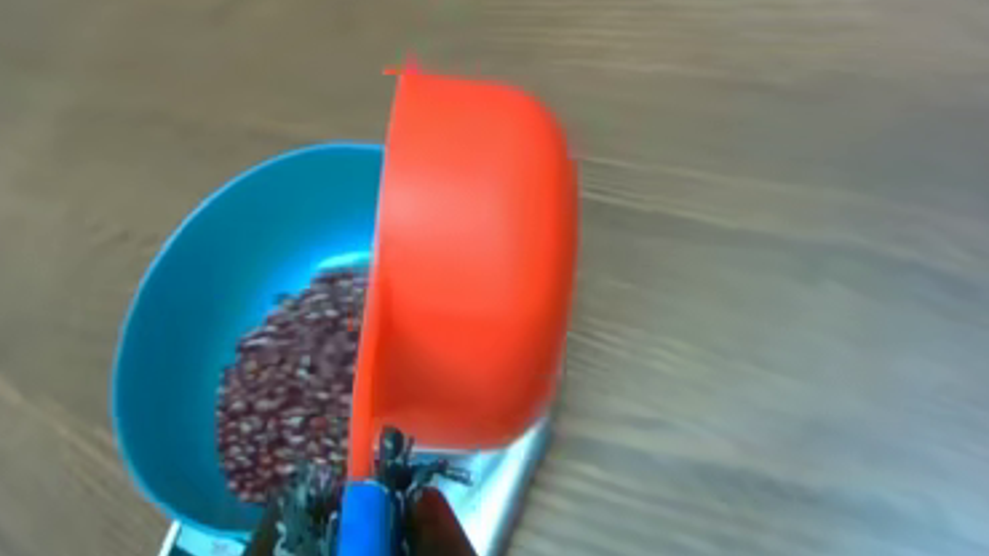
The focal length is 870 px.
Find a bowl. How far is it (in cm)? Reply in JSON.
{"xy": [279, 228], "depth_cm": 41.2}
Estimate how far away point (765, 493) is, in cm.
33.3
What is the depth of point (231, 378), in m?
0.402
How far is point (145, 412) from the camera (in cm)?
36.9
